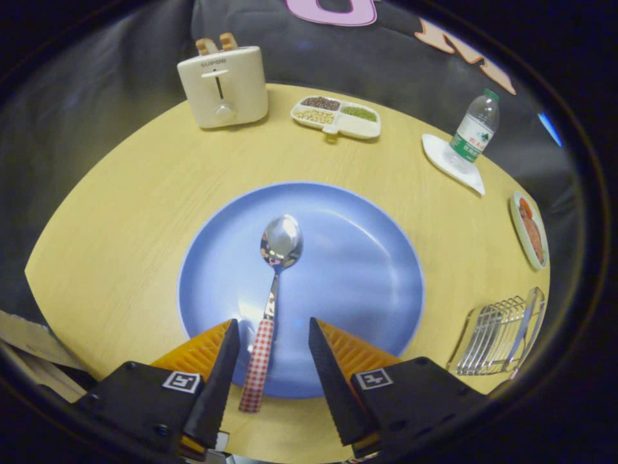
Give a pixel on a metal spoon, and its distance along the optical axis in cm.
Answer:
[273,283], 16.9 cm

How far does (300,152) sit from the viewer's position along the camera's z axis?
278 millimetres

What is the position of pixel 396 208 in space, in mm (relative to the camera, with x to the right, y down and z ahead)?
(107, -33, 241)

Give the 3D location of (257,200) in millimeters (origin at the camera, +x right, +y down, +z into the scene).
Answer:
(-49, -35, 197)

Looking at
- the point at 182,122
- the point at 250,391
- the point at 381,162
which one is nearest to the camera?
the point at 250,391

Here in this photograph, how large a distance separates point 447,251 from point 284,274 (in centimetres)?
19.9

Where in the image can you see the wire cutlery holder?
(495,338)

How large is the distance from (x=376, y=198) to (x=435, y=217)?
8.8cm

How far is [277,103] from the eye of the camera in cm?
36.8

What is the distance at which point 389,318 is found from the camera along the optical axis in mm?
161

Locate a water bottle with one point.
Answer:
(476, 132)

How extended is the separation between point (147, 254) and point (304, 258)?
170 mm

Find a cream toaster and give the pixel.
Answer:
[224,85]

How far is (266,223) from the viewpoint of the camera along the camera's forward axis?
197 mm

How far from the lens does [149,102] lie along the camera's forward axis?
1.397 ft

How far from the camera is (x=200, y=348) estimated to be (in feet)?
0.289

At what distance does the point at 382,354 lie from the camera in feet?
0.290

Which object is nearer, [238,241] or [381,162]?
[238,241]

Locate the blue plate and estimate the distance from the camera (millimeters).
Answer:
(356, 270), 187 millimeters

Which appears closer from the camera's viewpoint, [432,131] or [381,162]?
[381,162]

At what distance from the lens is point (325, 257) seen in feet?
0.627

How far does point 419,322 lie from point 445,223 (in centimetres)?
16.6
